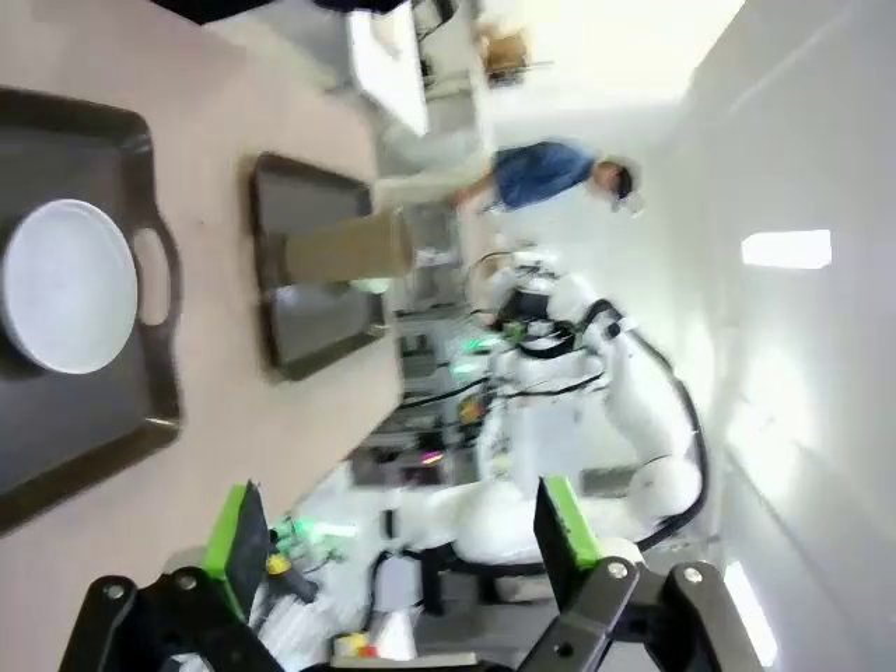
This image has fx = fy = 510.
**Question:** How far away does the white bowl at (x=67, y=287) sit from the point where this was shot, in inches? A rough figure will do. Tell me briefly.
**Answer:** The z-distance from the camera to the white bowl at (x=67, y=287) is 11 inches.

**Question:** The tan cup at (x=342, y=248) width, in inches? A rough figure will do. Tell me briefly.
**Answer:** Side to side, the width of the tan cup at (x=342, y=248) is about 3 inches.

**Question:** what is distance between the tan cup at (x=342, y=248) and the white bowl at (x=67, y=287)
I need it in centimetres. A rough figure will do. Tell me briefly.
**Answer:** The distance from the tan cup at (x=342, y=248) to the white bowl at (x=67, y=287) is 35 centimetres.

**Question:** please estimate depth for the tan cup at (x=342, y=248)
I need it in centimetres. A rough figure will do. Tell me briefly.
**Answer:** The depth of the tan cup at (x=342, y=248) is 60 centimetres.

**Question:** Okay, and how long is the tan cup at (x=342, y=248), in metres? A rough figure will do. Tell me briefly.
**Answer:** In real life, the tan cup at (x=342, y=248) is about 0.17 metres long.

